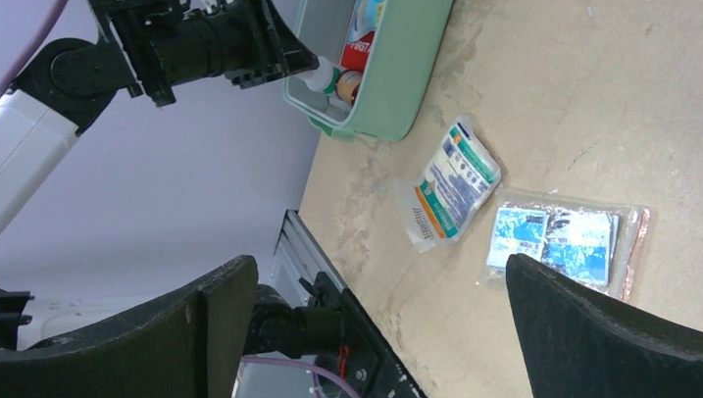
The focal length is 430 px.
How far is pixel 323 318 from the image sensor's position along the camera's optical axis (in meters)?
0.546

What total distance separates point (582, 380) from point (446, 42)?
17.16 inches

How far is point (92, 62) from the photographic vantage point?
0.378 m

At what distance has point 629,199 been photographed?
27.1 cm

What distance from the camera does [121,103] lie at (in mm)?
638

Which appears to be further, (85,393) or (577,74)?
(577,74)

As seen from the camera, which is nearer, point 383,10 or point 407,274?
point 383,10

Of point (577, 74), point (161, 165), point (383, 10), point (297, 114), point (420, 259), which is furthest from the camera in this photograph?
point (297, 114)

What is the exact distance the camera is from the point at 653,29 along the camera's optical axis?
0.897ft

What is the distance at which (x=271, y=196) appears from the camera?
78.8cm

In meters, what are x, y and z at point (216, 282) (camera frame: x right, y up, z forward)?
(-0.036, -0.023, 0.117)

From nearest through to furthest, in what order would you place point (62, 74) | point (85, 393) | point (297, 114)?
point (85, 393), point (62, 74), point (297, 114)

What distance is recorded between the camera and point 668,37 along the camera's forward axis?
10.41 inches

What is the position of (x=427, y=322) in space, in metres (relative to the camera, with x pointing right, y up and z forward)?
(0.080, -0.129, 0.435)

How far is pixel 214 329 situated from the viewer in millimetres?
113

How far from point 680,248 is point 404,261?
0.928ft

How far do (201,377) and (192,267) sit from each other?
0.725 m

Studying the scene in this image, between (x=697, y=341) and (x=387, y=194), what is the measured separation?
466 millimetres

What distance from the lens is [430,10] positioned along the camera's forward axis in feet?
1.473

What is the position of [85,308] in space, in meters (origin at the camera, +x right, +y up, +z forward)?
(-0.260, -0.108, 0.432)

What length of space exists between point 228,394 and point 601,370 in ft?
0.325

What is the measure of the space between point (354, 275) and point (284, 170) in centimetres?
27.8

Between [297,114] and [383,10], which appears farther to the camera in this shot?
[297,114]
